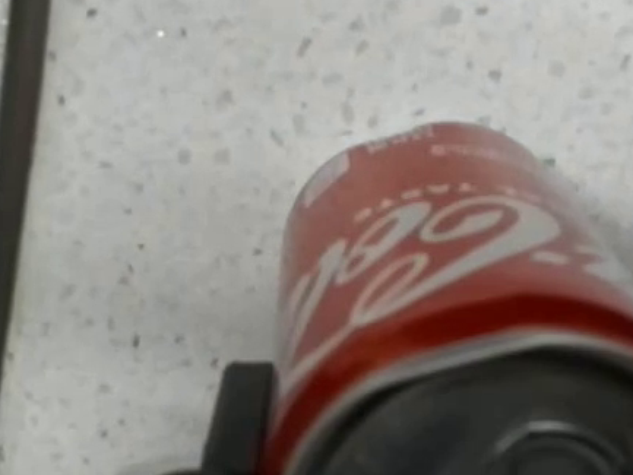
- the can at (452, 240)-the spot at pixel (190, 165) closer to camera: The can at (452, 240)
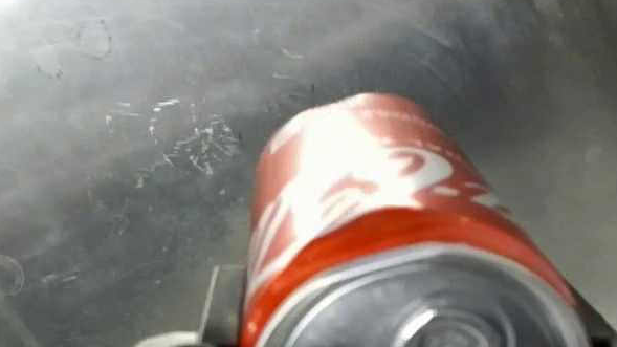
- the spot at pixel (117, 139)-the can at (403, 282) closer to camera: The can at (403, 282)
